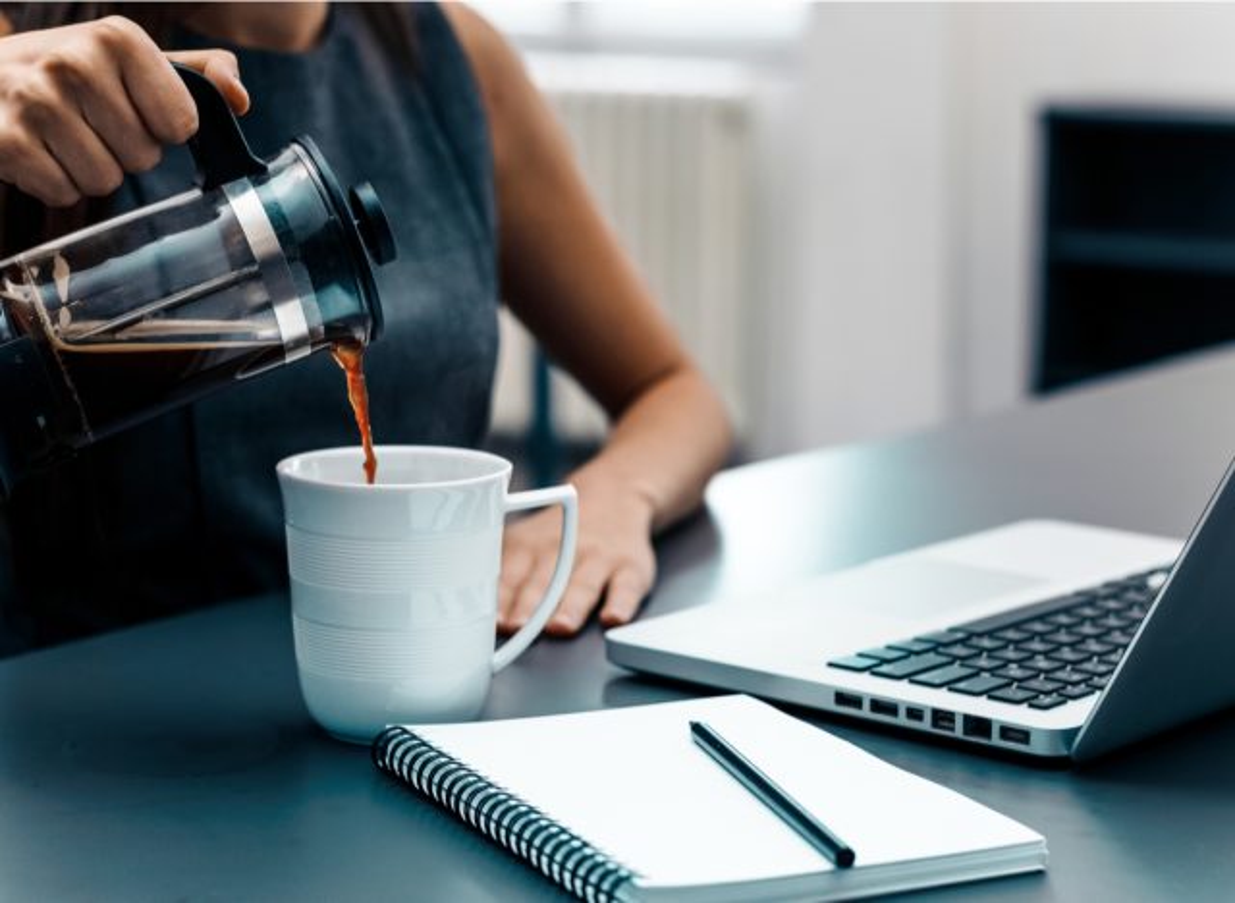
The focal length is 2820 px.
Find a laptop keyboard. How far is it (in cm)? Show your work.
Pixel: (1025, 647)
Edges: (832, 666), (1149, 608)
Size in the image = sqrt((1149 - 832)**2 + (666 - 608)**2) = 322 px
Physical size ~ 12.7 cm
Depth = focal length * physical size / size in the image = 2820 * 12.7 / 322 = 111.2 cm
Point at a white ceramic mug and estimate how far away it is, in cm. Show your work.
Pixel: (406, 581)
Edges: (367, 739), (437, 450)
Size in the image = sqrt((437 - 367)**2 + (739 - 450)**2) = 297 px
Physical size ~ 11.0 cm
Depth = focal length * physical size / size in the image = 2820 * 11.0 / 297 = 104.4 cm
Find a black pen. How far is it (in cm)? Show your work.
Pixel: (772, 795)
Edges: (691, 724), (851, 863)
Size in the image = sqrt((851 - 691)**2 + (863 - 724)**2) = 212 px
Physical size ~ 7.2 cm
Depth = focal length * physical size / size in the image = 2820 * 7.2 / 212 = 95.8 cm
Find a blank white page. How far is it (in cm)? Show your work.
Pixel: (709, 807)
Edges: (419, 732), (1039, 836)
Size in the image = sqrt((1039 - 419)**2 + (836 - 732)**2) = 629 px
Physical size ~ 21.5 cm
Depth = focal length * physical size / size in the image = 2820 * 21.5 / 629 = 96.4 cm
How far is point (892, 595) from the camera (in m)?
1.206
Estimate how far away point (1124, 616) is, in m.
1.179
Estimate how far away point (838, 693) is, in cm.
107.5
